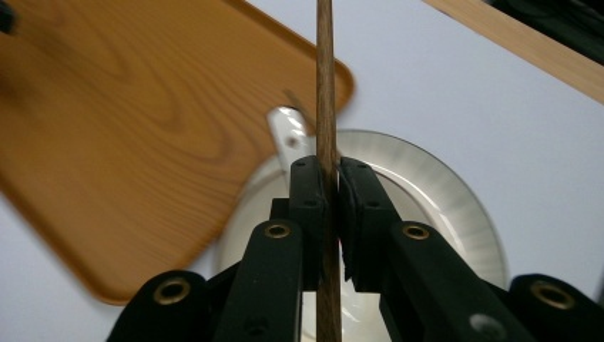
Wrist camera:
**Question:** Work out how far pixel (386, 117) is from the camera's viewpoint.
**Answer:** Maybe 28.2cm.

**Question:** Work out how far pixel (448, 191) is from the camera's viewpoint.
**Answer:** Maybe 22.6cm.

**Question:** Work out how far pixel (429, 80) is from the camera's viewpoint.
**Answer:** Maybe 30.7cm.

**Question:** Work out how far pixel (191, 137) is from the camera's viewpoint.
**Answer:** Maybe 25.6cm.

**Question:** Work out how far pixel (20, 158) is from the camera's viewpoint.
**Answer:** Maybe 23.5cm.

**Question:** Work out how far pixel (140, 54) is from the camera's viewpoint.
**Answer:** Maybe 29.1cm.

